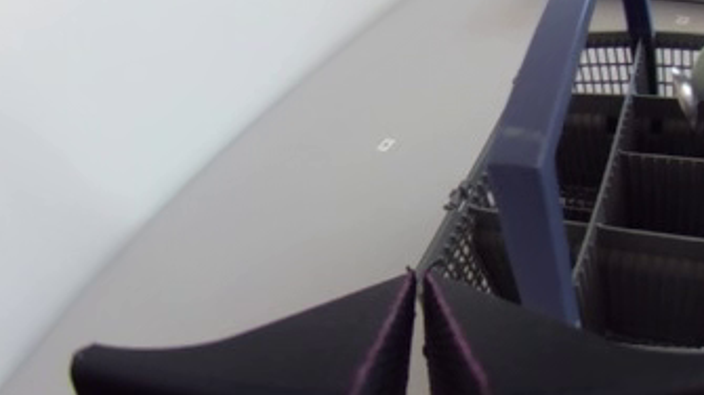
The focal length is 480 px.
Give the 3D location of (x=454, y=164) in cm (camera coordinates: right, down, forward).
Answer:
(9.7, -3.1, 44.4)

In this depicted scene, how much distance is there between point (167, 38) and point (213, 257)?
30.8 cm

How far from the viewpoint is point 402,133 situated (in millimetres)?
518

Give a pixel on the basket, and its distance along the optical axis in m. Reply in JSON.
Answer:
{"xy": [648, 269], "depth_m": 0.198}

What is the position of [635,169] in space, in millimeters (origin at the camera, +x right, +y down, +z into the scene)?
(152, -13, 224)

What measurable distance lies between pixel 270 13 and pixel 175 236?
0.35m

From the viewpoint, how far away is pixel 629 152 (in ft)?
0.73

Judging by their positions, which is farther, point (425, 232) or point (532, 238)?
point (425, 232)

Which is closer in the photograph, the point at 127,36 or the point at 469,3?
the point at 127,36

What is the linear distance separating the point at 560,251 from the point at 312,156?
447 mm

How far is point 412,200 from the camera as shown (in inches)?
17.23

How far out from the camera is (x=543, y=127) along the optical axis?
0.405 ft

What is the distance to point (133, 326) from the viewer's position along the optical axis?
508mm

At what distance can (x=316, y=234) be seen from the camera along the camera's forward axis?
470 millimetres

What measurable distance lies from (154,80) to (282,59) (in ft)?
0.67

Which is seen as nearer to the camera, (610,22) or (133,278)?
(610,22)

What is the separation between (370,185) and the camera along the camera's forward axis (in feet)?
1.58

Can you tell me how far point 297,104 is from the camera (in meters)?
0.68
